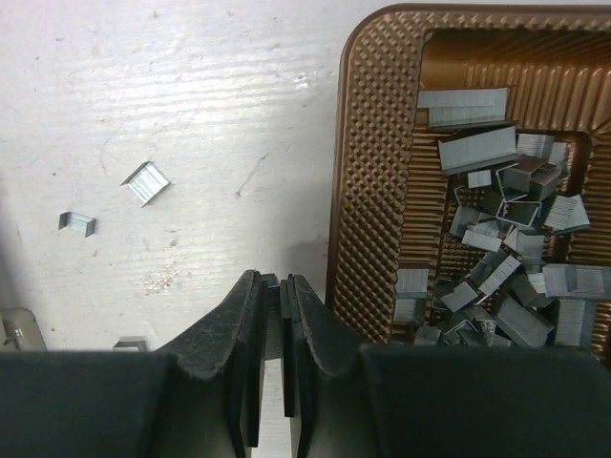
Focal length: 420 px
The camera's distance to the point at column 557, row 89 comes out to 15 cm.
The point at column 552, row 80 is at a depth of 15 cm.
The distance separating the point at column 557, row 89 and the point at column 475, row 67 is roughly 3 cm.
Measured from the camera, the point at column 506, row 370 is 3 cm away.
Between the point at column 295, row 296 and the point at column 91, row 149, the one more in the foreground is the point at column 295, row 296.
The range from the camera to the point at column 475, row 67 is 15 cm.
